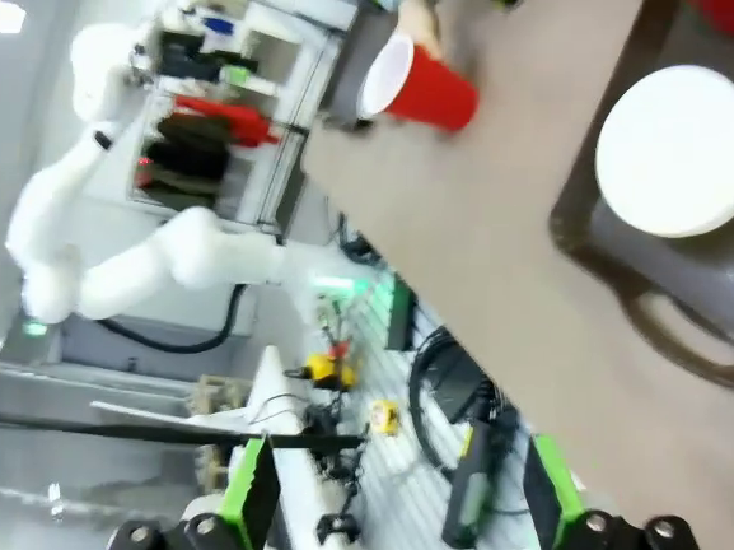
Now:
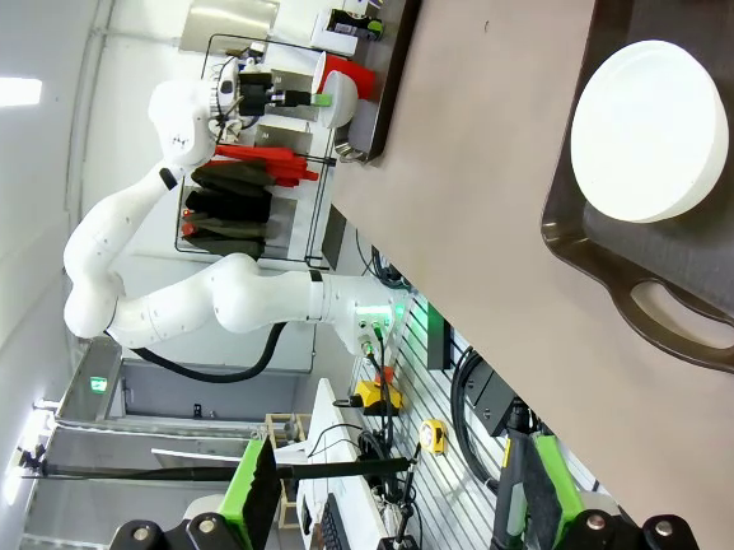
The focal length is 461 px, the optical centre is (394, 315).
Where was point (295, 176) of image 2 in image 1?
[256, 137]
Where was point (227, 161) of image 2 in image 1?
[191, 114]
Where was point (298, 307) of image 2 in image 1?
[258, 270]
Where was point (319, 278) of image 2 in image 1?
[282, 243]
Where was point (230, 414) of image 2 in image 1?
[165, 371]
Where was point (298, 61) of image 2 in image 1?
[279, 25]
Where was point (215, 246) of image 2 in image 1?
[168, 199]
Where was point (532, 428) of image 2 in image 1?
[493, 419]
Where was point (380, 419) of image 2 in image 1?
[329, 393]
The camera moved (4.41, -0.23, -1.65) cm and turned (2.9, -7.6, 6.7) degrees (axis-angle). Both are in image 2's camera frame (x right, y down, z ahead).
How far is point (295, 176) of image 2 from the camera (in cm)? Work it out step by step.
Match in image 1: (256, 137)
Lens distortion: too large to triangulate
Depth ~ 426.3 cm
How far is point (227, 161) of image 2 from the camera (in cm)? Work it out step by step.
Match in image 1: (191, 114)
Lens distortion: too large to triangulate
Depth ~ 395.0 cm
